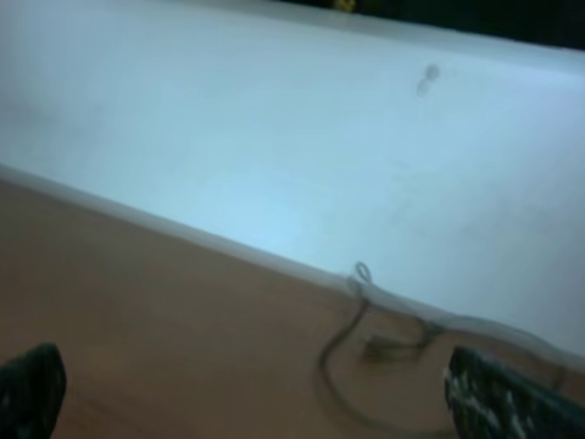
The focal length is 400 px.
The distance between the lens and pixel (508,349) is 587mm.
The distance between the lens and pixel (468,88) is 543mm.
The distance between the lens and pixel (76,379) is 355mm.
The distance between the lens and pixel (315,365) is 458mm.
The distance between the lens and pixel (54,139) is 740mm.
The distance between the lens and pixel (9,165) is 790mm.
